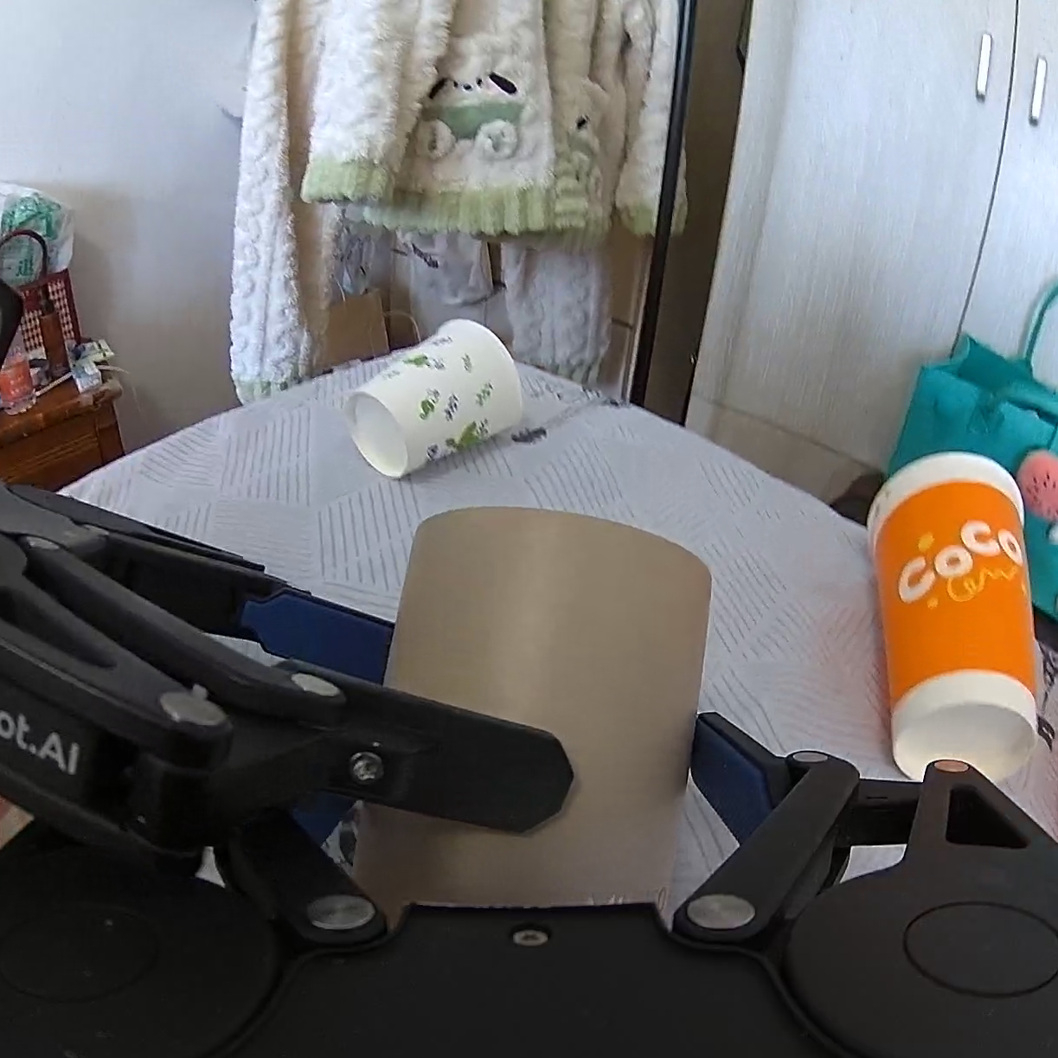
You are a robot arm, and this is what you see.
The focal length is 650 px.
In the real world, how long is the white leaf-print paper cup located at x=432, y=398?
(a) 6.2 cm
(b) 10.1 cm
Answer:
(b)
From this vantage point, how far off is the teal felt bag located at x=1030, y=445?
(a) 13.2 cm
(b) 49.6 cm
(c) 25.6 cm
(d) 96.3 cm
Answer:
(b)
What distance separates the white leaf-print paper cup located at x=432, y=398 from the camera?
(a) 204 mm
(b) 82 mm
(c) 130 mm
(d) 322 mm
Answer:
(d)
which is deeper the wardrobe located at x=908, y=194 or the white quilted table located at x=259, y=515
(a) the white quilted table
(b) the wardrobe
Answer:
(b)
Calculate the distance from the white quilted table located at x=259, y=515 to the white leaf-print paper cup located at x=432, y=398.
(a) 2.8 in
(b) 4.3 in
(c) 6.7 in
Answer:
(b)
